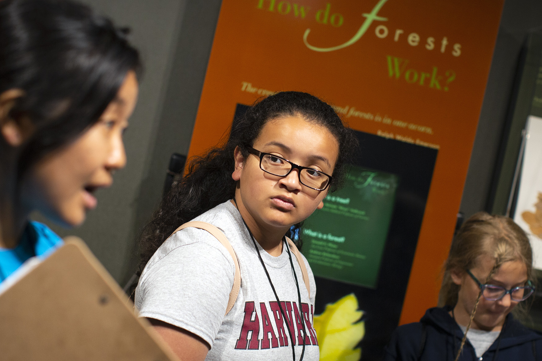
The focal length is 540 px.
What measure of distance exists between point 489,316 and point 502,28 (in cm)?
183

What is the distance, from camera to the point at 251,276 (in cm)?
141

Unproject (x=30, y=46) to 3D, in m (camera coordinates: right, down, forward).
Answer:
(-0.32, -0.18, 0.71)

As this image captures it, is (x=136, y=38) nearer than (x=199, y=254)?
No

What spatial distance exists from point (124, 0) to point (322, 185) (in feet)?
5.93

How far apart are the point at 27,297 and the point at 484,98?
2973 mm

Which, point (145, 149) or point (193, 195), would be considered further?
point (145, 149)

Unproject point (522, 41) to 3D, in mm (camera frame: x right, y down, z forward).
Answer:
(1471, -813, 3179)

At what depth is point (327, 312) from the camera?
106 inches

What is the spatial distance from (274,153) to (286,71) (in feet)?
4.03

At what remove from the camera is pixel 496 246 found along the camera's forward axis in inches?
84.1

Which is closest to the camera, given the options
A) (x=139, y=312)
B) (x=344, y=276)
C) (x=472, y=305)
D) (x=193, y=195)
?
(x=139, y=312)

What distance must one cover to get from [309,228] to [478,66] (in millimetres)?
1234

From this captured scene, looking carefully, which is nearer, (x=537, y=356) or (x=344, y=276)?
(x=537, y=356)

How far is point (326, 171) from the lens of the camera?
5.19 ft

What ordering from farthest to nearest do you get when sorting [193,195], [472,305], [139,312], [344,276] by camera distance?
[344,276]
[472,305]
[193,195]
[139,312]

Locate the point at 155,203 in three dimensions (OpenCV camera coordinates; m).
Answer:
(-0.60, 0.12, 2.83)

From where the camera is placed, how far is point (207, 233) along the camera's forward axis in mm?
1342

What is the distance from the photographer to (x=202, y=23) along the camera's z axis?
2.87 m

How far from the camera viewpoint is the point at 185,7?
112 inches

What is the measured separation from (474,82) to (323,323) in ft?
4.83

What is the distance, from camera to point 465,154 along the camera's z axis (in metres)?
2.86

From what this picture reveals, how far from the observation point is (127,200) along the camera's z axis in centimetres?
283
